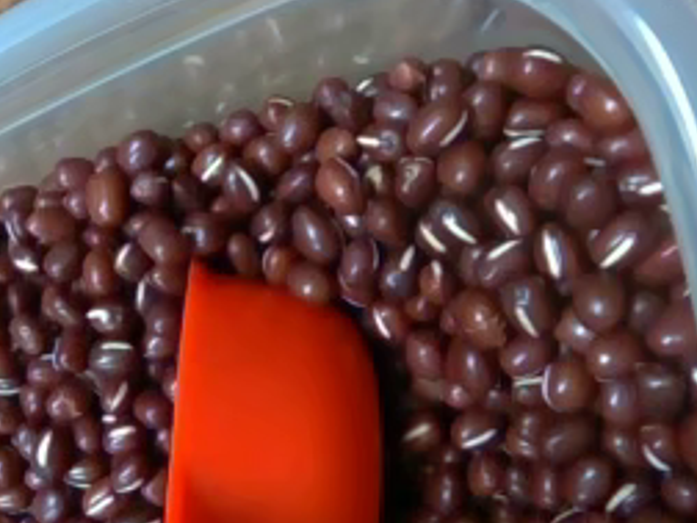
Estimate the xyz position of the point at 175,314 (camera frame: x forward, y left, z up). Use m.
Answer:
(0.135, 0.027, -0.008)

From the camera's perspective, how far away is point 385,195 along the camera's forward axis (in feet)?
0.413

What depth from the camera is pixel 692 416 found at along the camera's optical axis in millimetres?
107

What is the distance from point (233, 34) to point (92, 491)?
7.5 centimetres

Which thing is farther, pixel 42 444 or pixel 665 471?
pixel 42 444

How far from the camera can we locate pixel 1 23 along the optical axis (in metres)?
0.109

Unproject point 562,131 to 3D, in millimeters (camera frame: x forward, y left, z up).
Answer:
(117, -26, 16)

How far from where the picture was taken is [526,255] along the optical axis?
115 millimetres

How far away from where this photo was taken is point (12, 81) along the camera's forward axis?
0.373ft

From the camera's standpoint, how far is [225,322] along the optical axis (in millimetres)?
120

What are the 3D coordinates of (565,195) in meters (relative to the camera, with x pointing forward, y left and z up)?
(0.114, -0.025, 0.008)

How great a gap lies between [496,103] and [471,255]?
0.063 feet

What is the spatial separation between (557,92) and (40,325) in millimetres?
88

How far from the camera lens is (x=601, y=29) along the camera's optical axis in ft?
0.258

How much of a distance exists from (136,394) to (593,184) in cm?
7.3

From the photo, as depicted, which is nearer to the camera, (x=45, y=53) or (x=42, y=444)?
(x=45, y=53)

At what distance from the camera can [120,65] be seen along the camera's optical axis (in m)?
0.113

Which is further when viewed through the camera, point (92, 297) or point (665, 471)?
point (92, 297)

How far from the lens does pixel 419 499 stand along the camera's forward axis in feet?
0.423

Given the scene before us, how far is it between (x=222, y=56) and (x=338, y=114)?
0.021 m
